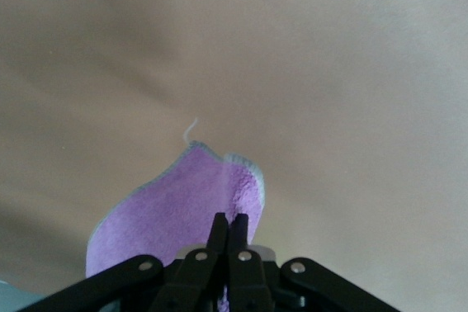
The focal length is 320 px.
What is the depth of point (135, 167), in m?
0.408
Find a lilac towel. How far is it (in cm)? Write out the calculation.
Location: (167, 216)
Opposite edges: (97, 227), (262, 179)
Size in the image = sqrt((262 - 97)^2 + (227 - 179)^2) = 172 px
Physical size ≈ 12.8 cm
Depth = focal length * physical size / size in the image = 320 * 12.8 / 172 = 23.8 cm
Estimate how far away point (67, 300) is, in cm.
9.4
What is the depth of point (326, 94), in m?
0.347
